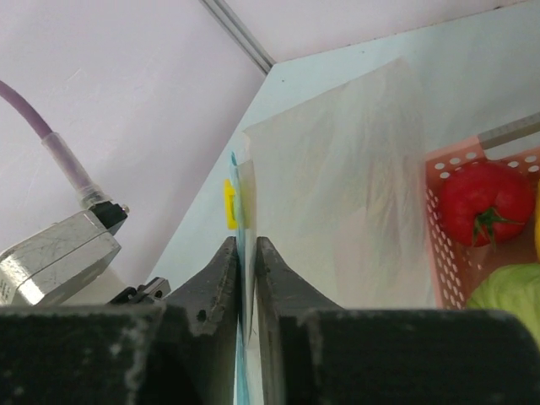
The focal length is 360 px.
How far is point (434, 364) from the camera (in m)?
0.032
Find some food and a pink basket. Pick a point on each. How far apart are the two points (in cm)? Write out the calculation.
Food: pixel (488, 197), depth ≈ 32.4 cm
Pink basket: pixel (462, 265), depth ≈ 37.0 cm
Difference in the image plane ≈ 6.9 cm
Depth difference = 37.0 - 32.4 = 4.6 cm
Total distance = √(difference in the image plane² + depth difference²) = √(6.9² + 4.6²) = 8.3 cm
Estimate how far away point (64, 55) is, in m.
0.670
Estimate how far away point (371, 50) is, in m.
0.684
